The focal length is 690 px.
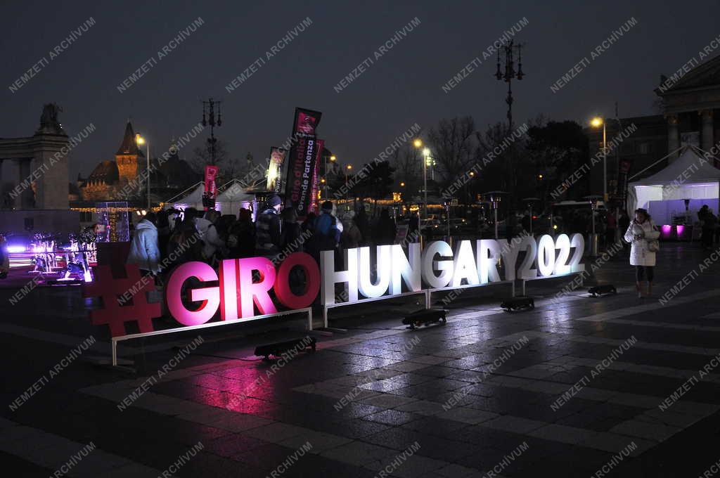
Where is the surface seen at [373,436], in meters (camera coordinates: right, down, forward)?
(0.11, 1.67, 5.85)

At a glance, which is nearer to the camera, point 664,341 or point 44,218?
point 664,341

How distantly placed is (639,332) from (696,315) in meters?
2.26

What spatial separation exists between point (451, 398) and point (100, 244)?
372 inches

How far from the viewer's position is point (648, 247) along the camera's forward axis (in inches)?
556

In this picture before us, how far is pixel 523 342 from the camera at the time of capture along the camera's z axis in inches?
388

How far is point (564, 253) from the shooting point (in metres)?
15.8

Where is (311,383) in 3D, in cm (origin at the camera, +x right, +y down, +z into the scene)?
(-55, 164, 780)

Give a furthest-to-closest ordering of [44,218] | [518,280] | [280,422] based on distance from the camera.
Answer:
[44,218] → [518,280] → [280,422]

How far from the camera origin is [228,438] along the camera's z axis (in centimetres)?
587

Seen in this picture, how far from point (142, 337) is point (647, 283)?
11620 mm

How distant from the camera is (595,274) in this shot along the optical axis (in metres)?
20.1

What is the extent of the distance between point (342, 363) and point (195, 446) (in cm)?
337

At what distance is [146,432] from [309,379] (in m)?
2.29

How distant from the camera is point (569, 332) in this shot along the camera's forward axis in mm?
10648

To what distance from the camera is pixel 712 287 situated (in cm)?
1603

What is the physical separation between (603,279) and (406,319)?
952 cm

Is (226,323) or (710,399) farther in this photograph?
(226,323)

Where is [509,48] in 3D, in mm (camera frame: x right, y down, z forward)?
(9098, -11581, 41938)

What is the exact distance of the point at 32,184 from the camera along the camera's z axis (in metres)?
50.2

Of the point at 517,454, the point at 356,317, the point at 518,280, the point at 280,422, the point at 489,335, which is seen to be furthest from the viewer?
the point at 518,280

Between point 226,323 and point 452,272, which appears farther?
point 452,272

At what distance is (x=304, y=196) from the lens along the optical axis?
1502cm
